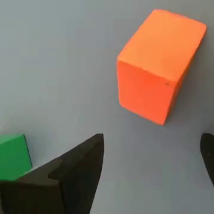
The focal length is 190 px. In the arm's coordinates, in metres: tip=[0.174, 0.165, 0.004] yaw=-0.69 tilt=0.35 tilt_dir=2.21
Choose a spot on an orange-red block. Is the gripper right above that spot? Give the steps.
Orange-red block: pixel (160, 65)
Going straight down, the gripper lands at: (157, 132)
Offset right in the image ≈ 0.005 m
Offset up in the image ≈ 0.042 m
Image right, in the arm's axes = (cos(yaw), sin(yaw)) = (cos(-0.69), sin(-0.69)) = (0.771, -0.637)
Image up, in the arm's axes = (-sin(yaw), cos(yaw)) = (0.637, 0.771)
Move = offset right * image right + offset up * image up = 0.005 * (0.771, -0.637) + 0.042 * (0.637, 0.771) = (0.031, 0.029) m
Goal = tip + move = (0.174, 0.165) + (0.031, 0.029) = (0.205, 0.194) m
Distance to move = sqrt(0.031^2 + 0.029^2) = 0.042 m
Lined up (within 0.02 m)? 0.042 >= 0.02, so no
